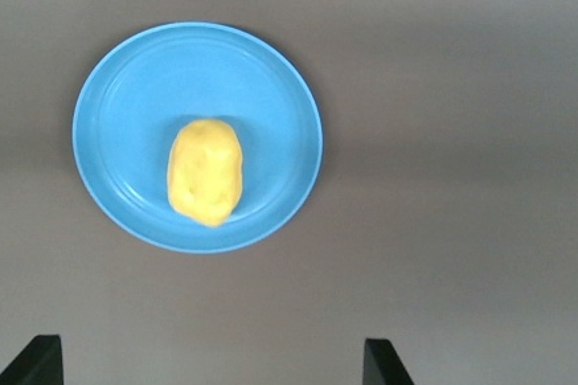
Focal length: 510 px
Would a person facing the camera need to reach to their right to get the light-blue plate at pixel 176,74? Return JSON.

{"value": "yes"}

Turning the camera which way, left or right, would fail to move the light-blue plate at pixel 176,74 toward the centre of the frame? Return JSON.

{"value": "right"}

